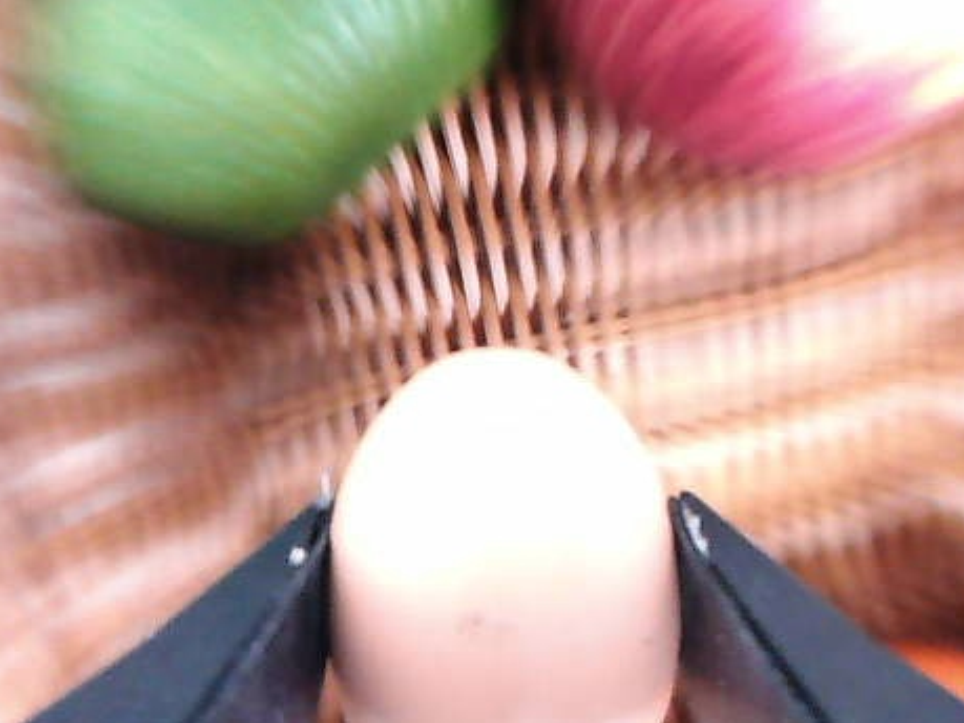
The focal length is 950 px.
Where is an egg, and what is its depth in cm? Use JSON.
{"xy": [507, 618], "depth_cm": 9.5}
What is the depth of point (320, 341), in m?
0.18
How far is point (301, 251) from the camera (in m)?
0.18
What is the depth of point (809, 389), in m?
0.19
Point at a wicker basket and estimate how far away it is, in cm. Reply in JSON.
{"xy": [889, 356], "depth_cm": 18.5}
